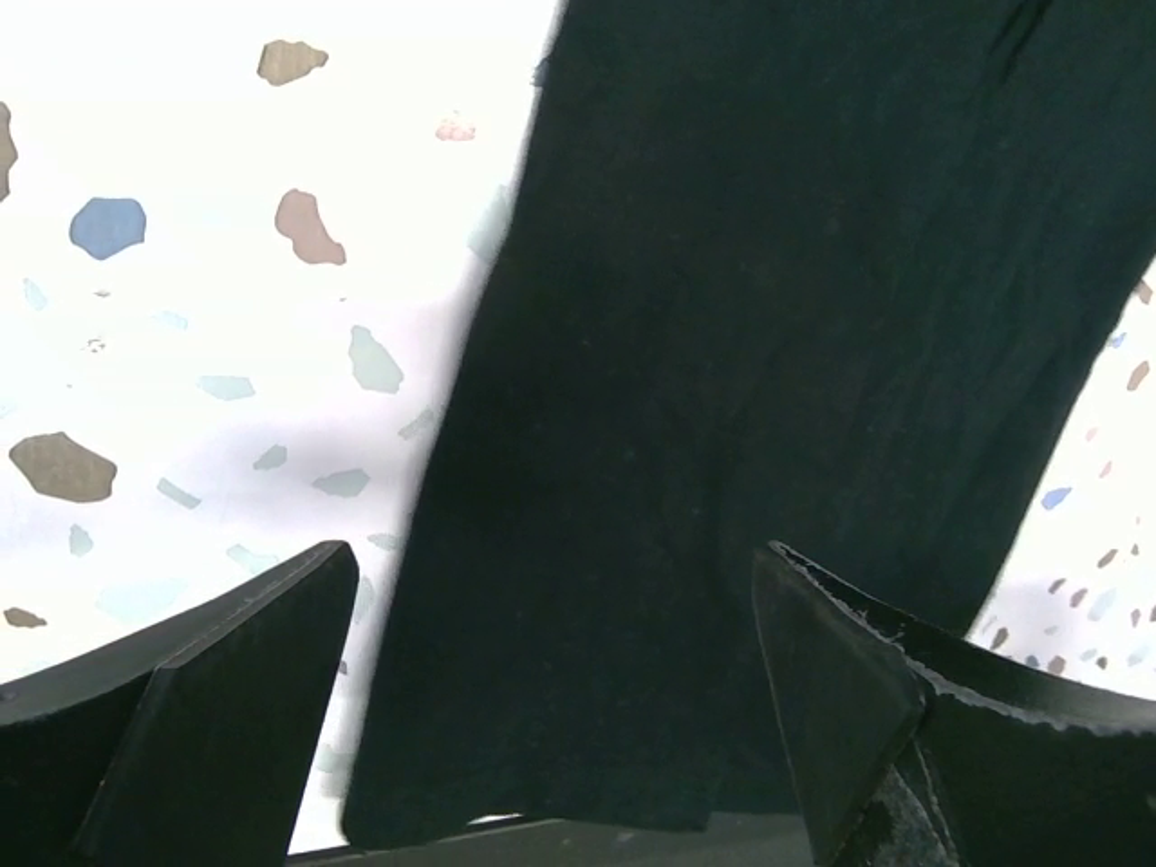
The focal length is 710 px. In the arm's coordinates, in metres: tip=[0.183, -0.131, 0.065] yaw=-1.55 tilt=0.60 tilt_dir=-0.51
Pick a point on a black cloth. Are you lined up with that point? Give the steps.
Black cloth: at (828, 248)
Going straight down, the gripper lands at: (490, 461)
Error right in the picture ≈ 0.108 m
Error up in the picture ≈ 0.057 m
Picture right, in the arm's axes = (cos(yaw), sin(yaw)) = (cos(-1.55), sin(-1.55)) = (0.021, -1.000)
Picture up, in the arm's axes = (-sin(yaw), cos(yaw)) = (1.000, 0.021)
Move = error right × picture right + error up × picture up = 0.108 × (0.021, -1.000) + 0.057 × (1.000, 0.021) = (0.059, -0.107) m
Target = tip + move = (0.183, -0.131) + (0.059, -0.107) = (0.242, -0.238) m
Distance to move = √(0.059² + (-0.107)²) = 0.122 m
Lined up (within 0.02 m)? 0.122 ≥ 0.02, so no
